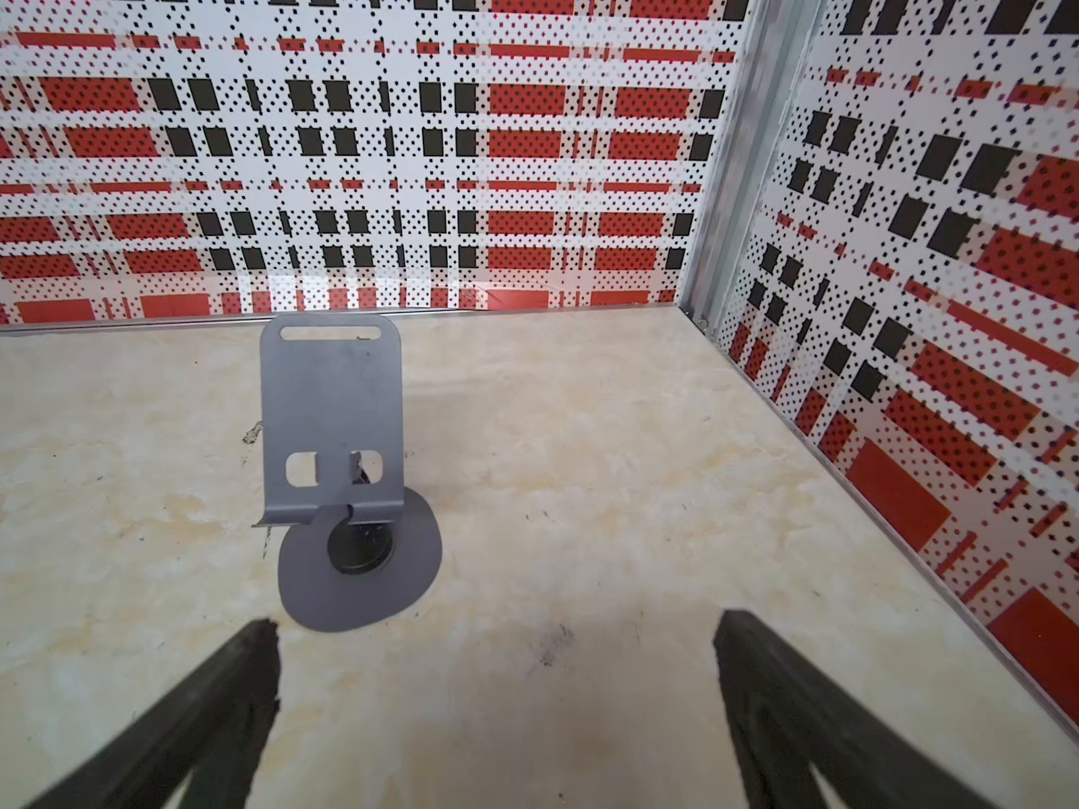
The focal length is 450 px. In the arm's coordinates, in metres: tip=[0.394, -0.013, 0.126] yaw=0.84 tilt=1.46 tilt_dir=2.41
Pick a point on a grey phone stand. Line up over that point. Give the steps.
Grey phone stand: at (361, 543)
Spot straight below the gripper: below the image
Offset right in the image: about -0.071 m
Offset up in the image: about 0.109 m
Image right, in the arm's axes = (cos(yaw), sin(yaw)) = (cos(0.84), sin(0.84)) = (0.667, 0.745)
Image up, in the arm's axes = (-sin(yaw), cos(yaw)) = (-0.745, 0.667)
Move = offset right * image right + offset up * image up = -0.071 * (0.667, 0.745) + 0.109 * (-0.745, 0.667) = (-0.129, 0.020) m
Target = tip + move = (0.394, -0.013) + (-0.129, 0.020) = (0.265, 0.007) m
Length of the move = sqrt((-0.129)^2 + 0.020^2) = 0.131 m
Lined up to begin with (within 0.02 m)? 0.131 >= 0.02, so no
